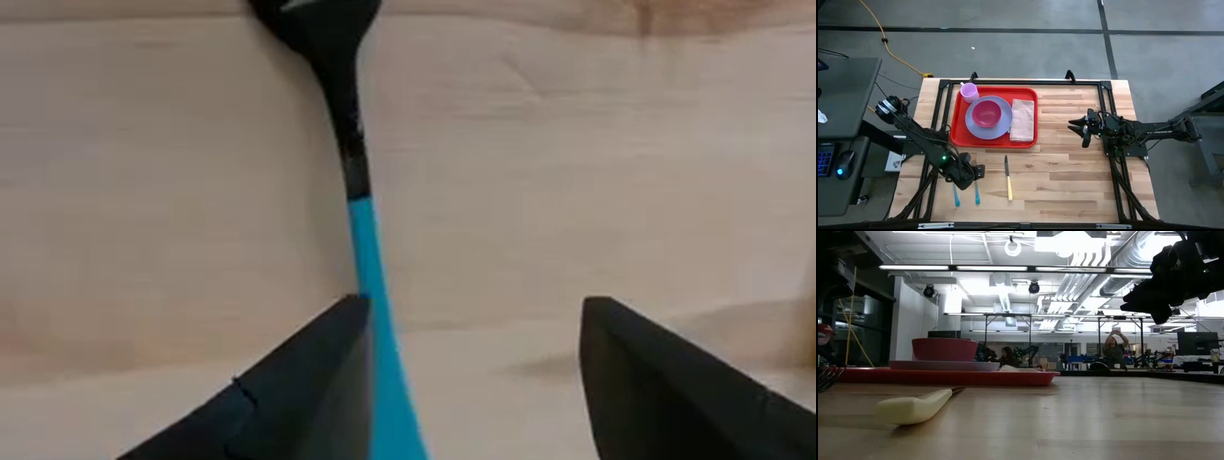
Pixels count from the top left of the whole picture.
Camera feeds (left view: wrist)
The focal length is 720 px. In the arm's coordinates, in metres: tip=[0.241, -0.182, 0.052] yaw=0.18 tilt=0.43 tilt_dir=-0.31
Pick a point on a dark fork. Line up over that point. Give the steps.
Dark fork: at (336, 91)
Where the gripper would land: (375, 174)
Offset right in the image ~ -0.008 m
Offset up in the image ~ 0.021 m
Image right, in the arm's axes = (cos(yaw), sin(yaw)) = (cos(0.18), sin(0.18)) = (0.984, 0.179)
Image up, in the arm's axes = (-sin(yaw), cos(yaw)) = (-0.179, 0.984)
Move = offset right * image right + offset up * image up = -0.008 * (0.984, 0.179) + 0.021 * (-0.179, 0.984) = (-0.012, 0.019) m
Goal = tip + move = (0.241, -0.182) + (-0.012, 0.019) = (0.229, -0.163) m
Distance to move = sqrt((-0.012)**2 + 0.019**2) = 0.022 m
Lined up before moving (within 0.02 m)? 0.022 >= 0.02, so no
